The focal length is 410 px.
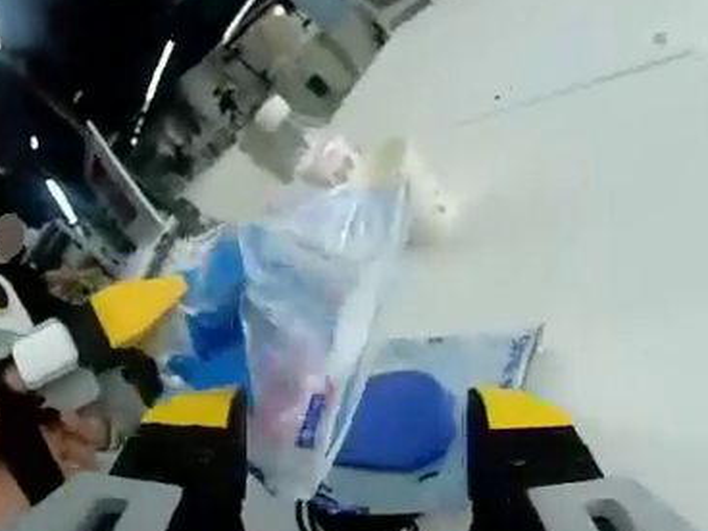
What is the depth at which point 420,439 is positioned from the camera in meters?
0.211

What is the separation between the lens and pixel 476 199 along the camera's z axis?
1.131ft

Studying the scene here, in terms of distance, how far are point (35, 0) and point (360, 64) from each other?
10.008 ft

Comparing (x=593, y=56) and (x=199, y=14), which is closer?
(x=593, y=56)

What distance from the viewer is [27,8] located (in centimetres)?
193.5

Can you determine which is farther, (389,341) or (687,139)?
(389,341)

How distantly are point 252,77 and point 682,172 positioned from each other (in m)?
5.455

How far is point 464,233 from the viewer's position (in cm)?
33.2

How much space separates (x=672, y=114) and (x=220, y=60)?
217.01 inches

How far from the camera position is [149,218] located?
0.694 meters

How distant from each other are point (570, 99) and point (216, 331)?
34.6 centimetres

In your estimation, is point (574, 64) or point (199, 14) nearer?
point (574, 64)

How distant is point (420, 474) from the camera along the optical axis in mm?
194

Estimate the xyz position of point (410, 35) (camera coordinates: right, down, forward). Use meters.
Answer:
(0.142, -0.555, 0.873)

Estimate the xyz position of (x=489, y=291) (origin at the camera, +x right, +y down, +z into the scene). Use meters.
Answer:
(0.095, 0.020, 0.276)

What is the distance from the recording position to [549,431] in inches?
3.26

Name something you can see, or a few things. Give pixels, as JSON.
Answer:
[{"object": "black cord", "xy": [354, 530]}, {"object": "pack", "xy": [297, 308]}]

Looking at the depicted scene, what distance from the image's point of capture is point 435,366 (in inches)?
9.90
